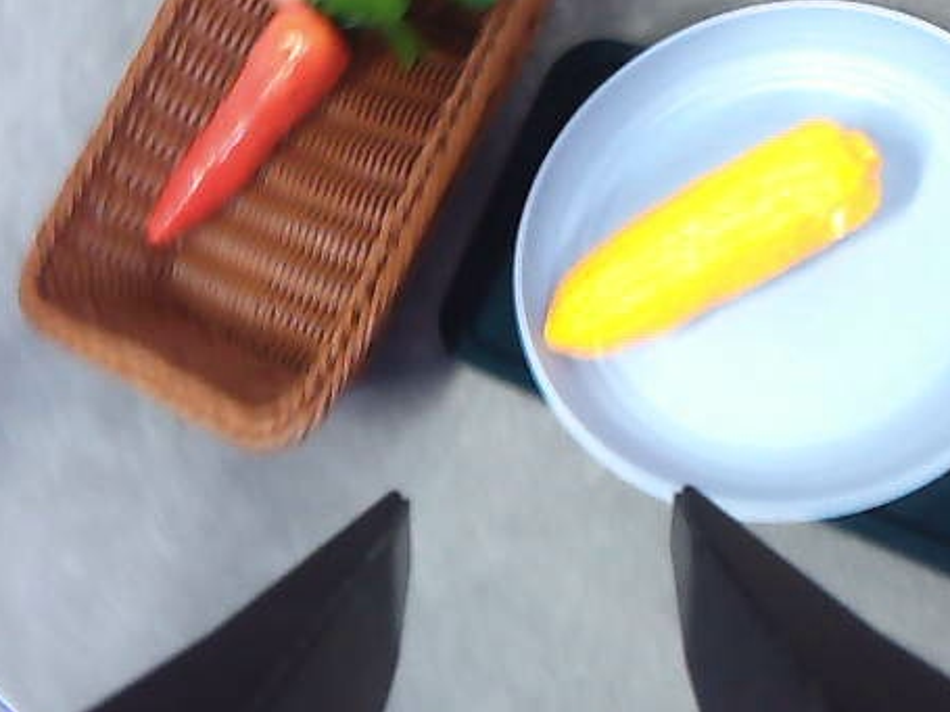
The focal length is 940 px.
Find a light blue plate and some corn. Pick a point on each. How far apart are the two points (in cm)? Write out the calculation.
Light blue plate: at (852, 378), depth ≈ 33.9 cm
Corn: at (761, 214), depth ≈ 32.7 cm
Gap in the image plane ≈ 6.9 cm
Depth gap = 33.9 - 32.7 = 1.2 cm
Total distance = √(gap in the image plane² + depth gap²) = √(6.9² + 1.2²) = 7.0 cm
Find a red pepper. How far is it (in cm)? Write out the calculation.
Position in the image: (297, 61)
Edges: (184, 230), (324, 19)
Apparent size = √((324 - 184)² + (230 - 19)²) = 253 px
Actual size ≈ 12.1 cm
Distance from the camera = focal length × actual size / apparent size = 940 × 12.1 / 253 = 45.0 cm
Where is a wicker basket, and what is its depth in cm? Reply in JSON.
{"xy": [245, 326], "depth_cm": 43.8}
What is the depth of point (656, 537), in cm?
35.4
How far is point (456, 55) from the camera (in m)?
0.444
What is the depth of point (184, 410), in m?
0.378
